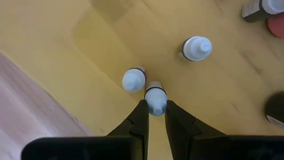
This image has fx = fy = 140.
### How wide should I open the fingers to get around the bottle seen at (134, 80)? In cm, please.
Approximately 1.7 cm.

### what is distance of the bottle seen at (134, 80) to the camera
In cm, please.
About 10.1 cm.

